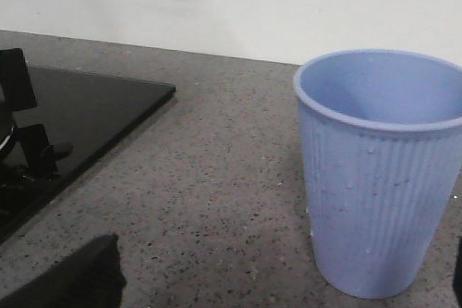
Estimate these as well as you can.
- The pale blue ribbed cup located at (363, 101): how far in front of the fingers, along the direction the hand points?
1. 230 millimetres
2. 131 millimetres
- 2
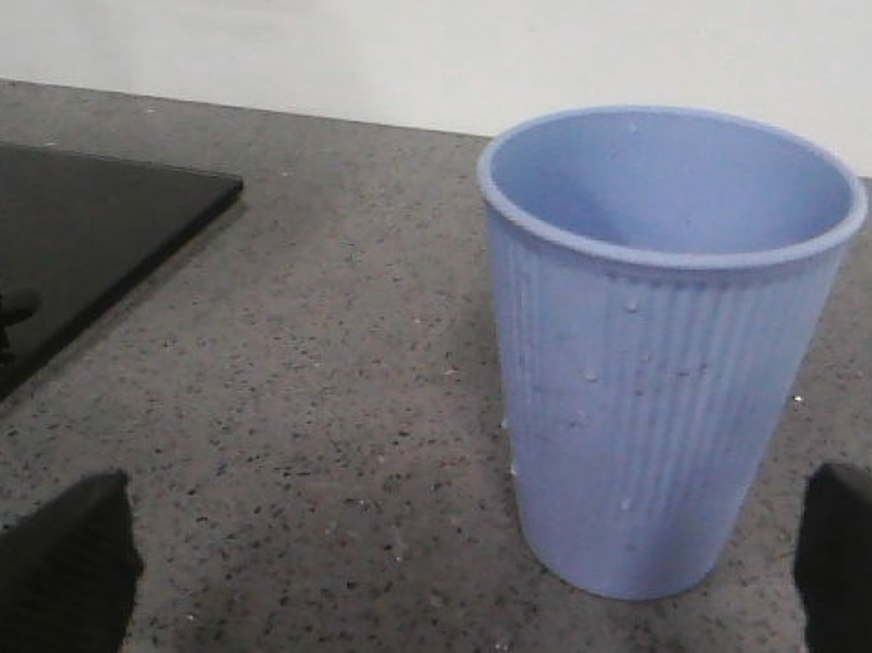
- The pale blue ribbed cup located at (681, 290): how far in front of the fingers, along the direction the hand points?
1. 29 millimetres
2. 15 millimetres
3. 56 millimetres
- 3
